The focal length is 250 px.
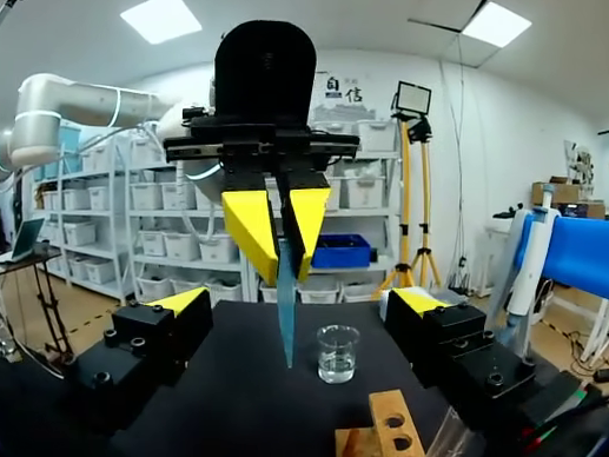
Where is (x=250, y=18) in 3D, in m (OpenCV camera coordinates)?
(-0.474, -1.816, 1.554)

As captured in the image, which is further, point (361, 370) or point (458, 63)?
point (458, 63)

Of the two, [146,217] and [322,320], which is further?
[146,217]

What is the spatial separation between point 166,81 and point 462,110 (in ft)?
11.194

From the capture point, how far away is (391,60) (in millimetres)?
2092

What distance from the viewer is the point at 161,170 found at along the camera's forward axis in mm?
2095

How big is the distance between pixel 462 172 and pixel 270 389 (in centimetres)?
265.5

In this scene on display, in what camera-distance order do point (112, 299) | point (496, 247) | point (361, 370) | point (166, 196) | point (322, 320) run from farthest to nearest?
point (496, 247) > point (112, 299) > point (166, 196) > point (322, 320) > point (361, 370)

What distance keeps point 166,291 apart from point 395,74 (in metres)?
3.087

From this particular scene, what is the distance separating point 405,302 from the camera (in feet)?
0.293

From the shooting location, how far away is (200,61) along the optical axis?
84.96 inches

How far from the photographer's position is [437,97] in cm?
210.7

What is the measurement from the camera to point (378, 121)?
1655 millimetres

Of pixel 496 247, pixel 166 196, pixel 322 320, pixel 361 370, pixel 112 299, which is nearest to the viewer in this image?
pixel 361 370

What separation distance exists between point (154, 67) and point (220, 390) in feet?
10.483

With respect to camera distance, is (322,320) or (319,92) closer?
(322,320)

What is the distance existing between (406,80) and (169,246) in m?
2.812

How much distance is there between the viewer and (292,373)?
0.373 m

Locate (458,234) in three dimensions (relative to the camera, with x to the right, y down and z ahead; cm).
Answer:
(161.2, 10.4, 224.7)

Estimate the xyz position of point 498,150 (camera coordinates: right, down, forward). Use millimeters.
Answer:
(2274, -838, 2129)

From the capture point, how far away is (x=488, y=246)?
2.159 meters

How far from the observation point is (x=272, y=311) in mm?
629

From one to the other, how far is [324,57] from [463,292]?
112.36 inches
